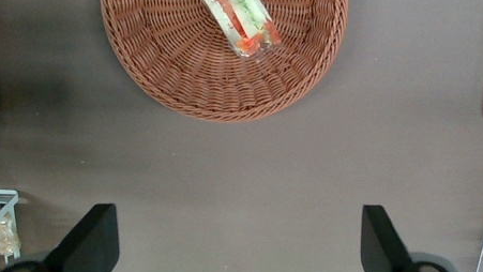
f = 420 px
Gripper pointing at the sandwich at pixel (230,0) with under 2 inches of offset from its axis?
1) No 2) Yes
1
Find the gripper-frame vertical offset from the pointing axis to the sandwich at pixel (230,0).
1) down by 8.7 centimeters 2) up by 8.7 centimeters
2
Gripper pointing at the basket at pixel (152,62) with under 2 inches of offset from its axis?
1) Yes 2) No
2
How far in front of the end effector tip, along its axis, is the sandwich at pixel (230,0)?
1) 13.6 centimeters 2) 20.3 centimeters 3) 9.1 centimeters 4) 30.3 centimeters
4
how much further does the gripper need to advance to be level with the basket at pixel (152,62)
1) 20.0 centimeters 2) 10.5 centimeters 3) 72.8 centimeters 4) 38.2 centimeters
4
